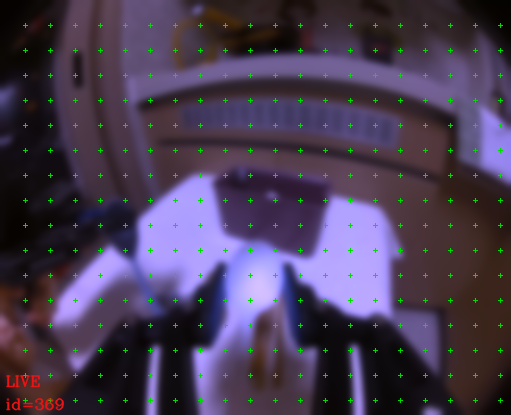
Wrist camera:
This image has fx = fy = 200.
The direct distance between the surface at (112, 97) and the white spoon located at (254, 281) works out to 69.4 centimetres.
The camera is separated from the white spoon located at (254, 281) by 10.8 centimetres.
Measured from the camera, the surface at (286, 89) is 37.2 centimetres away.
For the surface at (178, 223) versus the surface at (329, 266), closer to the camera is the surface at (329, 266).
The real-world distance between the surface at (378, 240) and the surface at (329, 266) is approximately 13.4 centimetres.
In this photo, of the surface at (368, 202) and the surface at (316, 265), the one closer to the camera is the surface at (316, 265).
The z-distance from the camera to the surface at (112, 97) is 41.7 centimetres.
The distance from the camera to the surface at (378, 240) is 33.3 centimetres.
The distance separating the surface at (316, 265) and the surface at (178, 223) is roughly 29.3 centimetres.
